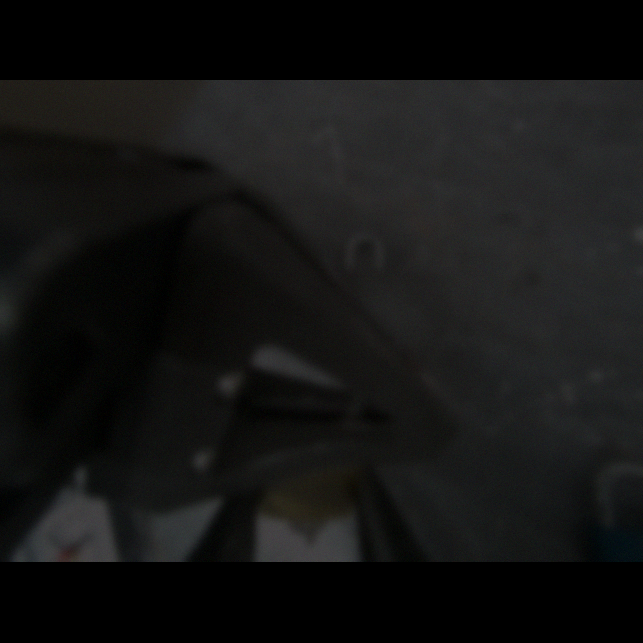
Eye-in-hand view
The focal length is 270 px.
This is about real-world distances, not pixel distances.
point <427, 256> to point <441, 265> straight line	0.5 in
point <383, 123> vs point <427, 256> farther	point <383, 123>
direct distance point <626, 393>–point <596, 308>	1.9 in
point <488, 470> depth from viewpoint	6.2 in
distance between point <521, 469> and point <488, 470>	0.7 in
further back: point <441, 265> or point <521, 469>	point <441, 265>
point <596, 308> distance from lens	6.9 in
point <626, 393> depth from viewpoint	6.3 in
